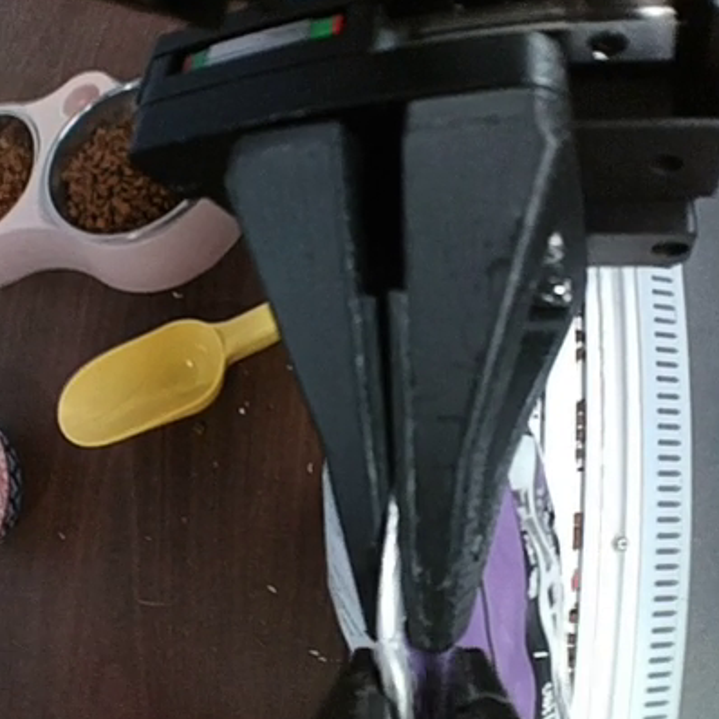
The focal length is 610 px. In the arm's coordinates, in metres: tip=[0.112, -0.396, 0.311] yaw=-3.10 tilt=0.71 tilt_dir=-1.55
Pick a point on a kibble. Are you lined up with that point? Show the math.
Kibble: at (111, 197)
Where the gripper would land, going straight down: (420, 675)
Offset right in the image ≈ -0.210 m
Offset up in the image ≈ 0.239 m
Image right, in the arm's axes = (cos(yaw), sin(yaw)) = (cos(-3.10), sin(-3.10)) = (-0.999, -0.042)
Image up, in the arm's axes = (-sin(yaw), cos(yaw)) = (0.042, -0.999)
Move = offset right · image right + offset up · image up = -0.210 · (-0.999, -0.042) + 0.239 · (0.042, -0.999) = (0.220, -0.230) m
New position = tip + move = (0.112, -0.396) + (0.220, -0.230) = (0.332, -0.626) m
Distance to move = √(0.220² + (-0.230)²) = 0.318 m
Lined up (within 0.02 m)? 0.318 ≥ 0.02, so no
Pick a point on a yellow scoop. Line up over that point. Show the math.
Yellow scoop: at (163, 376)
Where the gripper would land, going straight down: (420, 675)
Offset right in the image ≈ -0.160 m
Offset up in the image ≈ 0.118 m
Image right, in the arm's axes = (cos(yaw), sin(yaw)) = (cos(-3.10), sin(-3.10)) = (-0.999, -0.042)
Image up, in the arm's axes = (-sin(yaw), cos(yaw)) = (0.042, -0.999)
Move = offset right · image right + offset up · image up = -0.160 · (-0.999, -0.042) + 0.118 · (0.042, -0.999) = (0.165, -0.111) m
New position = tip + move = (0.112, -0.396) + (0.165, -0.111) = (0.277, -0.507) m
Distance to move = √(0.165² + (-0.111)²) = 0.199 m
Lined up before moving (within 0.02 m)? 0.199 ≥ 0.02, so no
